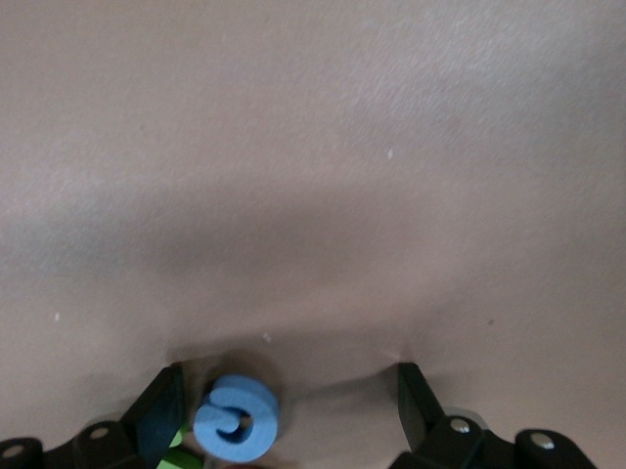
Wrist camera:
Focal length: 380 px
Question: Guess how far the blue letter located at 237,417 is from the lens.
Answer: Around 140 mm.

Question: What's the camera depth reading for the point at 539,180?
Answer: Around 128 mm.

Question: Tell me the distance from the camera to the point at 204,107.
Answer: The depth is 126 mm.

Question: Measure the straight-line distance from the blue letter located at 237,417 to the point at 544,101.
Answer: It's about 154 mm.

